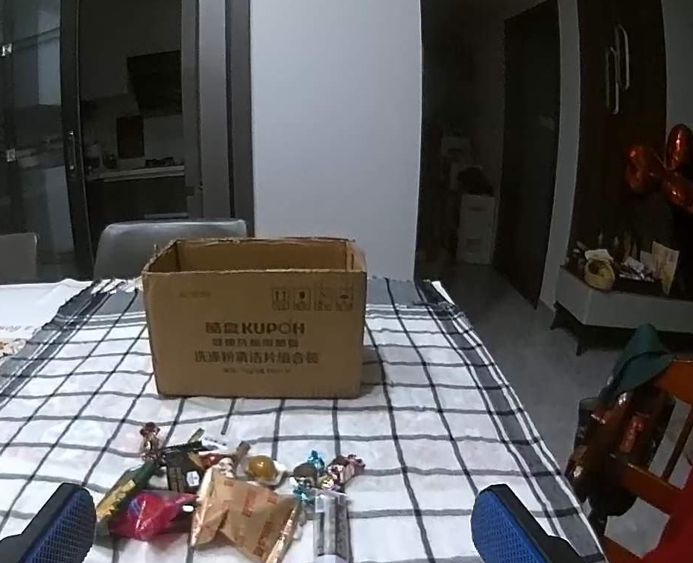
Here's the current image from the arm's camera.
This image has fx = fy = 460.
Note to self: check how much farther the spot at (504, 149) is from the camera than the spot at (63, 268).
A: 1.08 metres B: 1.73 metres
B
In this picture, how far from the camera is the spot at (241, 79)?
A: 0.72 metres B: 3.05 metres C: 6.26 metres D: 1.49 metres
D
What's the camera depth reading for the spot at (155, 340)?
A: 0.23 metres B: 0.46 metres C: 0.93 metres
B
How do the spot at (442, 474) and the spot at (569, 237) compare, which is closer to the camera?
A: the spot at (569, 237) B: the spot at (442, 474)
B
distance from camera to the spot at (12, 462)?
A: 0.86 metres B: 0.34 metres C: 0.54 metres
B
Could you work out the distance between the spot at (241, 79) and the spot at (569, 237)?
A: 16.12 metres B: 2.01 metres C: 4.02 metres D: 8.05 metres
B
